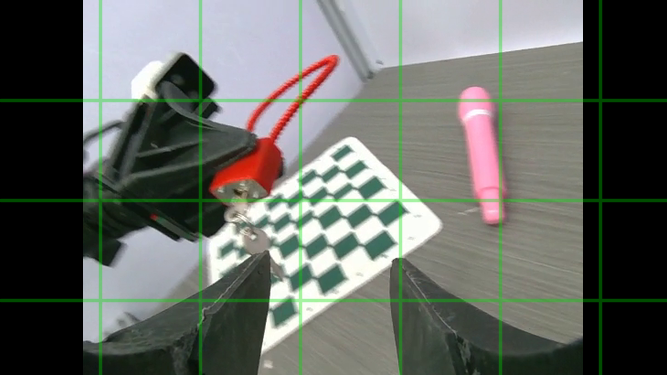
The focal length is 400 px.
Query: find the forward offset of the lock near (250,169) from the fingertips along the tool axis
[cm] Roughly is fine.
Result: 7 cm
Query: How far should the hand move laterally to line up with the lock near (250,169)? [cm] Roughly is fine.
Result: left 4 cm
